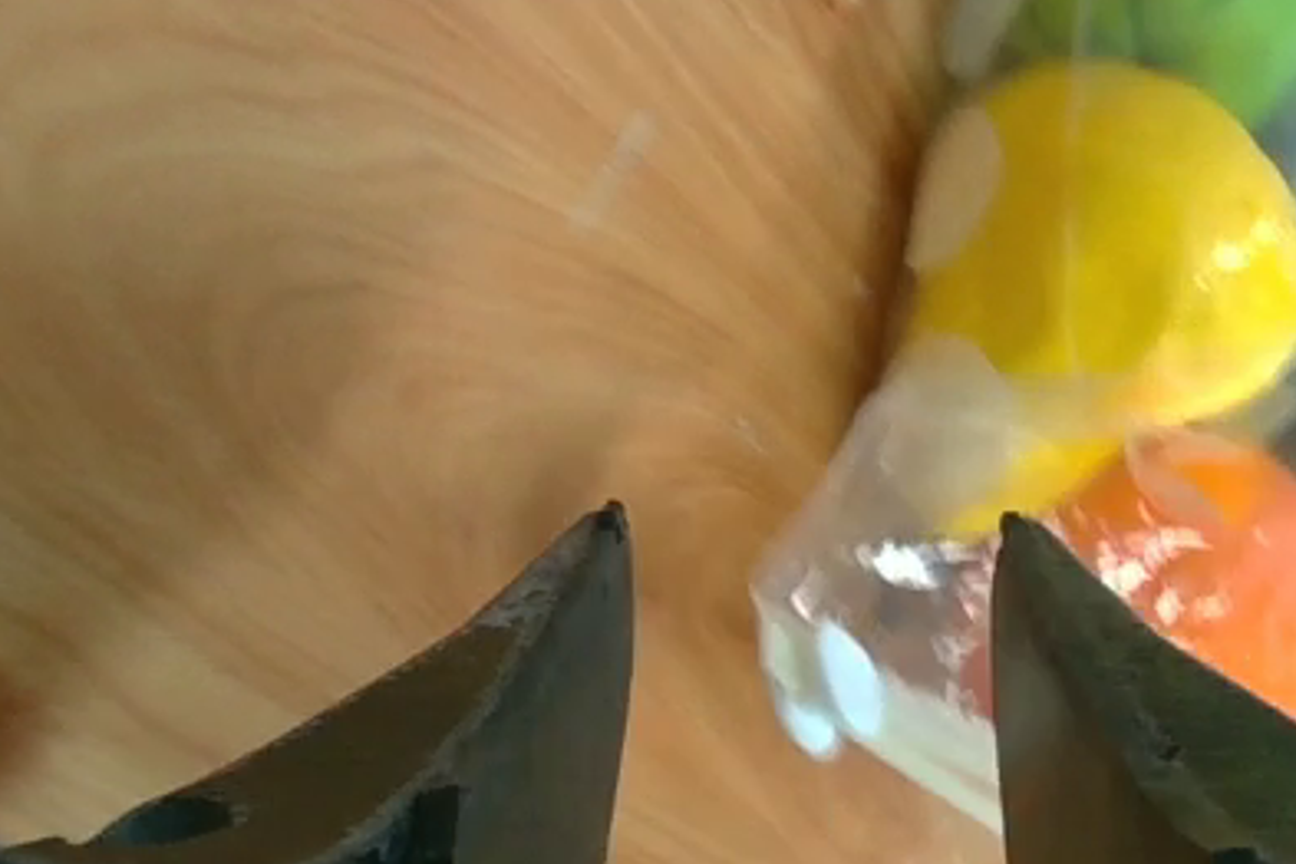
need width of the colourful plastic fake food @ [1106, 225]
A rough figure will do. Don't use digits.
seven centimetres
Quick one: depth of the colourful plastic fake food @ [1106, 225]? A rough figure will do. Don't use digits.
twenty-three centimetres
